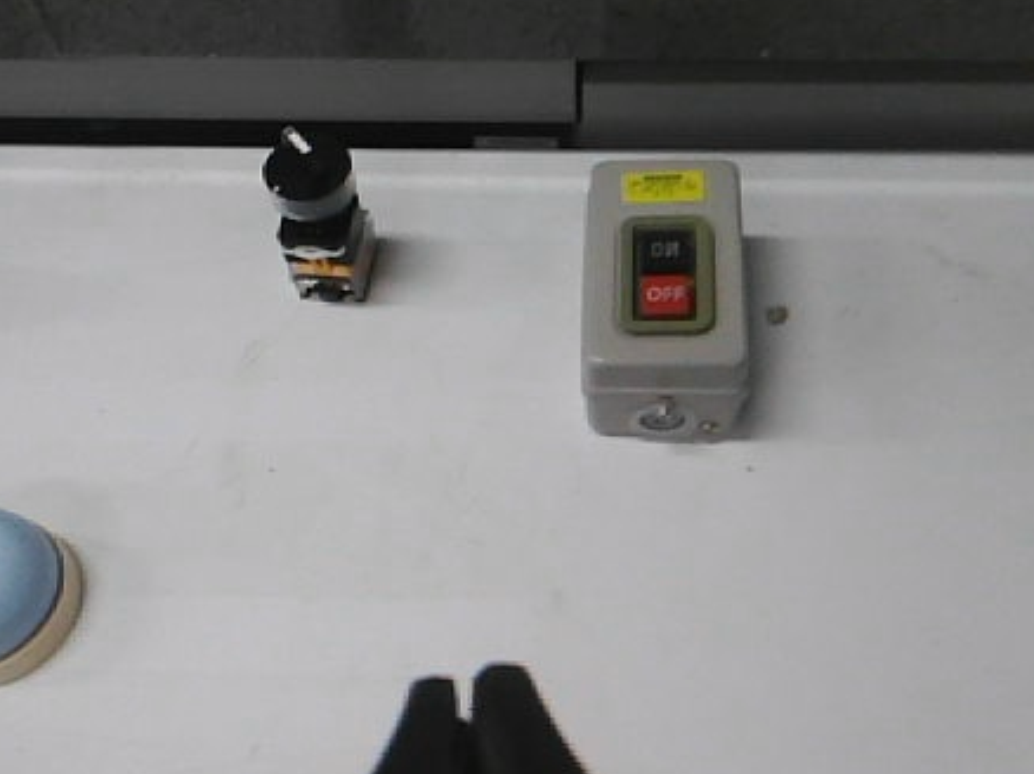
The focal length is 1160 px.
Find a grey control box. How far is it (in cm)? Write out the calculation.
Position in the image: (664, 265)
Endpoints: (665, 164), (665, 440)
Span in the image = 440 − 164 = 276 px
True span ≈ 10.6 cm
Depth = focal length × true span ÷ span in the image = 1160 × 10.6 ÷ 276 = 44.6 cm
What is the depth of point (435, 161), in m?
0.53
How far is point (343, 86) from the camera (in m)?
0.52
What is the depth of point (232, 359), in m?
0.48
